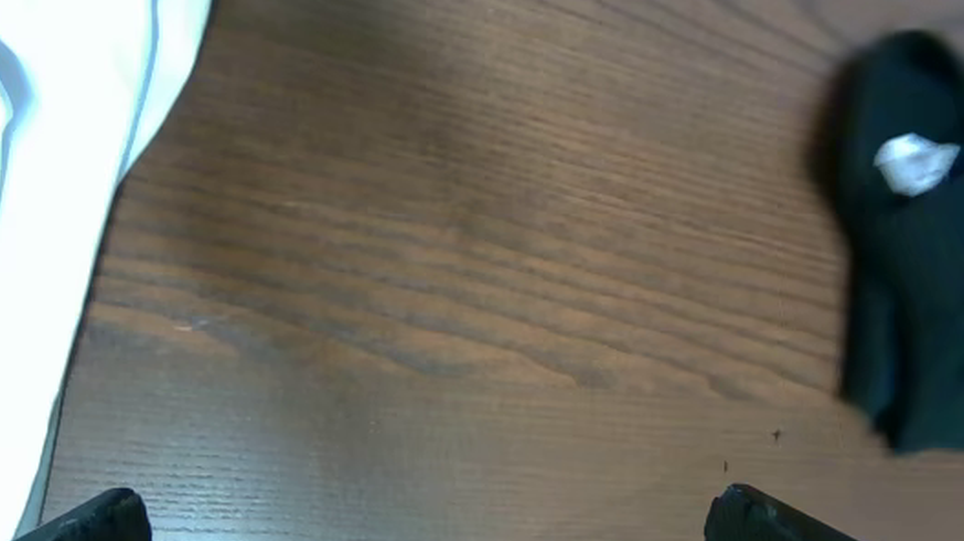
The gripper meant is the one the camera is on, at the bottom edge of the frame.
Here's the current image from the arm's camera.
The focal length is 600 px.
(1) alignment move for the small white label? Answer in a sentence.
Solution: Correction is 27.9 centimetres right and 0.0 centimetres up.
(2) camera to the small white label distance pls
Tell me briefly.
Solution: Roughly 34.1 centimetres from the viewpoint.
